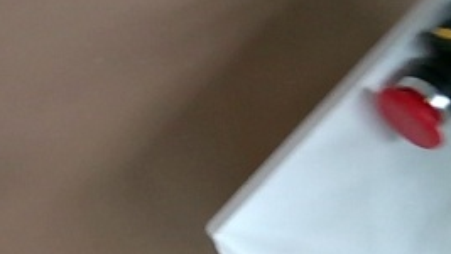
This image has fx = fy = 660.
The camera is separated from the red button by 11 inches.
